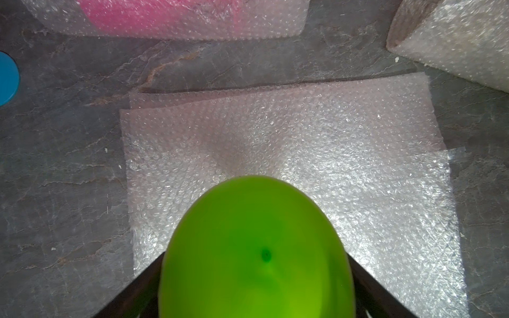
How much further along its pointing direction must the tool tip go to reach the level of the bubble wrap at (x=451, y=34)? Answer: 17.5 centimeters from the fingertips.
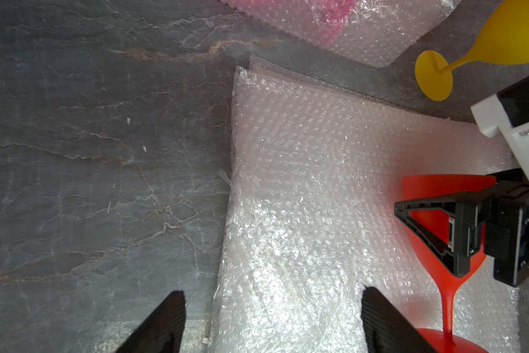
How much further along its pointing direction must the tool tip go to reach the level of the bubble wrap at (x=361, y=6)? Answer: 21.0 centimeters from the fingertips.
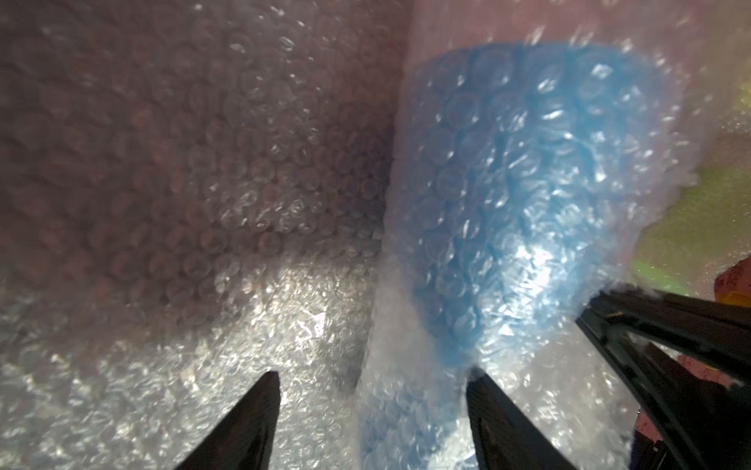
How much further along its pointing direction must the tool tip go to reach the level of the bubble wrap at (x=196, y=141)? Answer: 3.8 centimeters from the fingertips.
